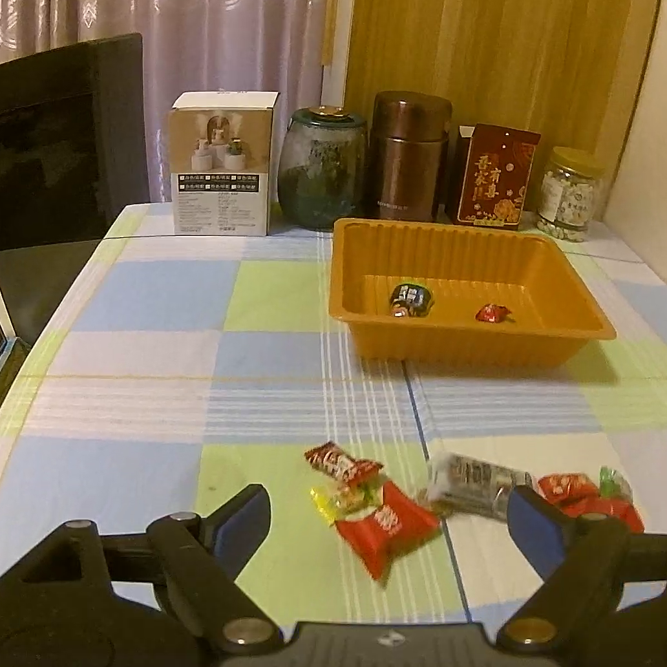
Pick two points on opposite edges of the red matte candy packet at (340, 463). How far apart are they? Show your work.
True size ≈ 5.2 cm
Opposite edges: (309, 449), (372, 478)
Size in the image = sqrt((372 - 309)^2 + (478 - 449)^2) = 69 px
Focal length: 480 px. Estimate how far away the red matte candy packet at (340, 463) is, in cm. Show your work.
Distance = focal length * true size / size in the image = 480 * 5.2 / 69 = 36.2 cm
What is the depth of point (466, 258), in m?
0.571
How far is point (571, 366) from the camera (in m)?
0.485
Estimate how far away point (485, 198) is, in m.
0.676
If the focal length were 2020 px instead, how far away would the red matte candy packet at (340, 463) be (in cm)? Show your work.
Distance = focal length * true size / size in the image = 2020 * 5.2 / 69 = 152.2 cm
